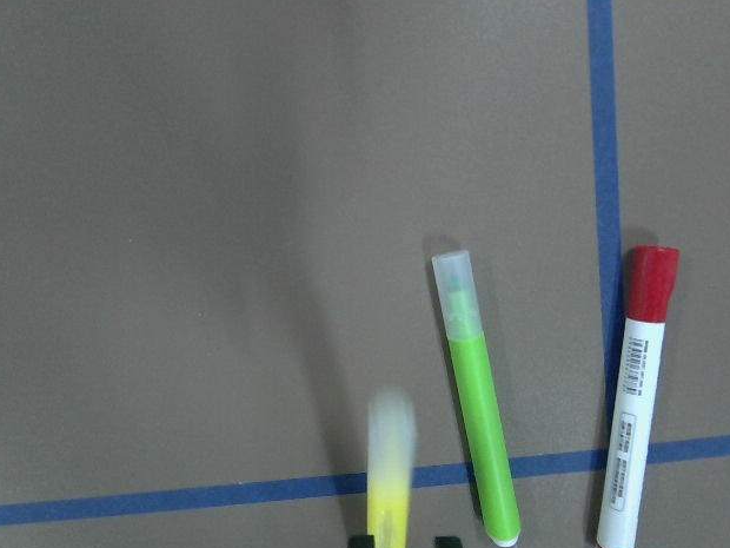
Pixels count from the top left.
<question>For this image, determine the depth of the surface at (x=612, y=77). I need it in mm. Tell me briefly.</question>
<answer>Roughly 224 millimetres from the viewpoint.</answer>
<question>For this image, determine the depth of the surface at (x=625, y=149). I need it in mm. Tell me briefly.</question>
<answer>Roughly 229 millimetres from the viewpoint.</answer>
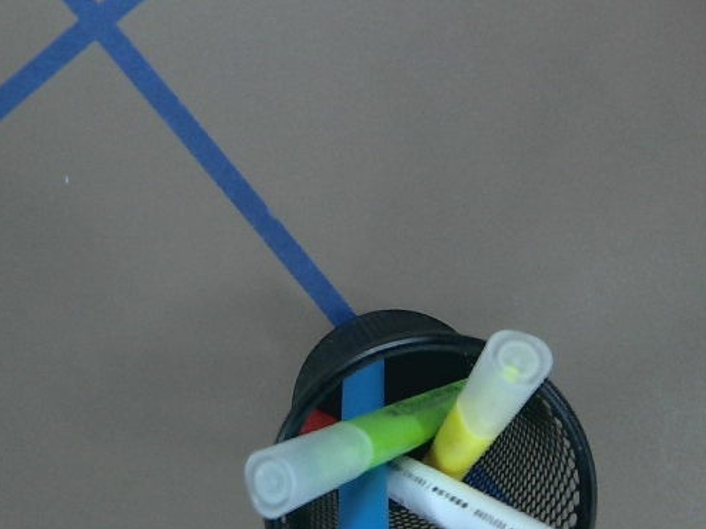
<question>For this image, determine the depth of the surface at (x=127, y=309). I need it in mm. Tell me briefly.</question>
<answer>Roughly 266 millimetres from the viewpoint.</answer>
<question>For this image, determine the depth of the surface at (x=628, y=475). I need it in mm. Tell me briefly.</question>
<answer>Roughly 280 millimetres from the viewpoint.</answer>
